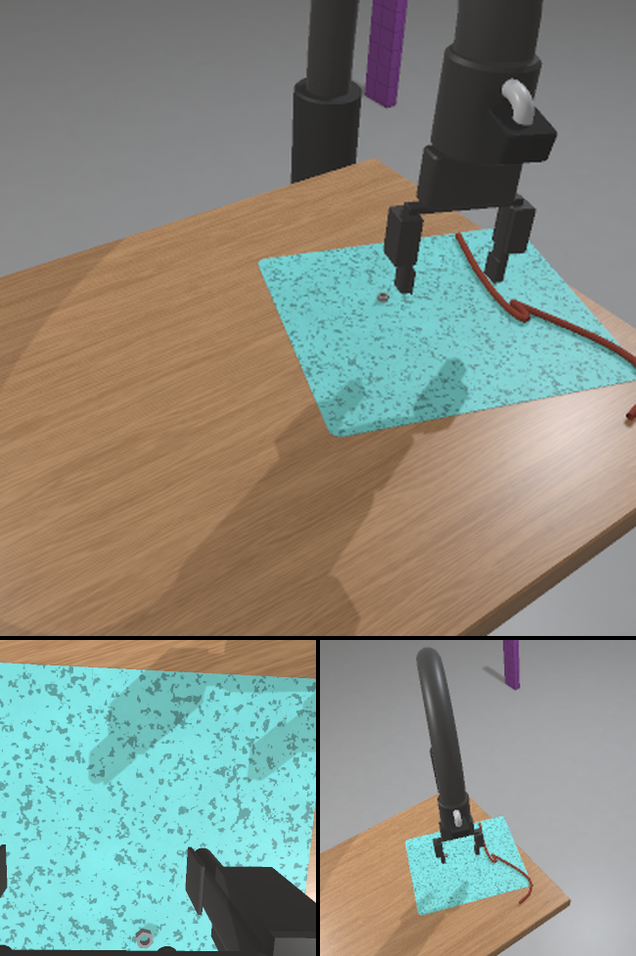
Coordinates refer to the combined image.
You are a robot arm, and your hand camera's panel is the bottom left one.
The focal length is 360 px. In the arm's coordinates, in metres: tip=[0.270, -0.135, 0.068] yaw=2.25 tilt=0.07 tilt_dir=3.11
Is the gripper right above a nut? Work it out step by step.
Nut: pixel (146, 942)
Spot straight below the gripper: (95, 835)
Error right in the image ≈ 0.032 m
Error up in the image ≈ -0.066 m
Image right, in the arm's axes = (cos(yaw), sin(yaw)) = (cos(2.25), sin(2.25)) = (-0.628, 0.778)
Image up, in the arm's axes = (-sin(yaw), cos(yaw)) = (-0.778, -0.628)
Move = error right × image right + error up × image up = 0.032 × (-0.628, 0.778) + (-0.066) × (-0.778, -0.628) = (0.031, 0.066) m
New position = tip + move = (0.270, -0.135) + (0.031, 0.066) = (0.301, -0.069) m
Length of the move = √(0.031² + 0.066²) = 0.073 m
Lined up (within 0.02 m)? 0.073 ≥ 0.02, so no
